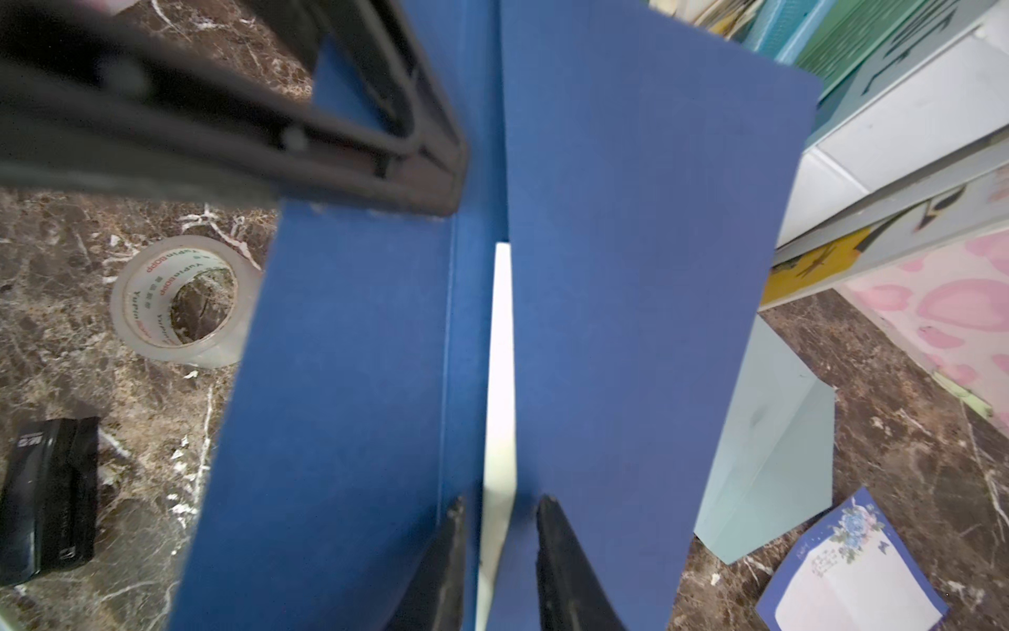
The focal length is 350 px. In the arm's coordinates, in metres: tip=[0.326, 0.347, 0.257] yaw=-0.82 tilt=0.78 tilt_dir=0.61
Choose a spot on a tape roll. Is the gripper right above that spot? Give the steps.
Tape roll: pixel (152, 279)
Spot straight below the gripper: (503, 518)
Error right in the image ~ -0.268 m
Error up in the image ~ 0.134 m
Image right, in the arm's axes = (cos(yaw), sin(yaw)) = (cos(-0.82), sin(-0.82)) = (0.682, -0.731)
Image up, in the arm's axes = (-sin(yaw), cos(yaw)) = (0.731, 0.682)
Move = error right * image right + error up * image up = -0.268 * (0.682, -0.731) + 0.134 * (0.731, 0.682) = (-0.085, 0.287) m
Goal = tip + move = (0.326, 0.347) + (-0.085, 0.287) = (0.241, 0.634) m
Distance to move = sqrt((-0.085)**2 + 0.287**2) = 0.299 m
Lined up (within 0.02 m)? 0.299 >= 0.02, so no
